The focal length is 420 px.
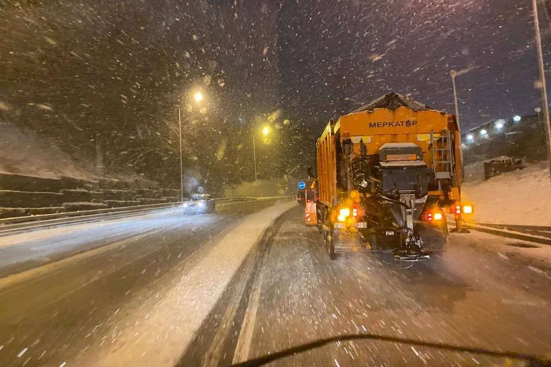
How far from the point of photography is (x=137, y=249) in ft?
43.2

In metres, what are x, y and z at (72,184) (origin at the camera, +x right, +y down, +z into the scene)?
(-15.68, 0.09, 32.28)

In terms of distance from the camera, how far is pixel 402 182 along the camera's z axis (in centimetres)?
840

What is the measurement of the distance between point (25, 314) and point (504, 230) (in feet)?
45.8

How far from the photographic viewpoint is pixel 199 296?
681 cm

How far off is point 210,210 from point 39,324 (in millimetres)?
31856

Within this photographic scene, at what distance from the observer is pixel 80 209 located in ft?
97.5

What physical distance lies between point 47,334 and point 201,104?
33.2 meters

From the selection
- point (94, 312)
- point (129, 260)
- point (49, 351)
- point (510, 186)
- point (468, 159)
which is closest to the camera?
point (49, 351)

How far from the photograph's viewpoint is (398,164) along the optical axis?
8477 millimetres

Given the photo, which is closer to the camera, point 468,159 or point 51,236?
point 51,236

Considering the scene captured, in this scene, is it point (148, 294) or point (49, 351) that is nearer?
point (49, 351)

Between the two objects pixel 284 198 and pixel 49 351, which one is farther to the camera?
pixel 284 198

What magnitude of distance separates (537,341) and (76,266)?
9.66 metres

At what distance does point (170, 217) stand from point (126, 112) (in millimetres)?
18494

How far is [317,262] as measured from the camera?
9898mm

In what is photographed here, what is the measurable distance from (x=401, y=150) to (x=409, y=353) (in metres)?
5.27

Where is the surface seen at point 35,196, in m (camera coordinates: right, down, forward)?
(-15.43, 0.81, 26.91)

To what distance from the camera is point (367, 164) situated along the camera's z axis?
9141 mm

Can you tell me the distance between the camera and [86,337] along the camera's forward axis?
4977 mm

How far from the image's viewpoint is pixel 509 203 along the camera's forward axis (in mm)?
20188

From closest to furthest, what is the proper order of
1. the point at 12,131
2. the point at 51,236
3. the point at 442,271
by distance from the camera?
the point at 442,271 → the point at 51,236 → the point at 12,131

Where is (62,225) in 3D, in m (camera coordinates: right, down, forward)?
(-11.58, 2.26, 22.75)
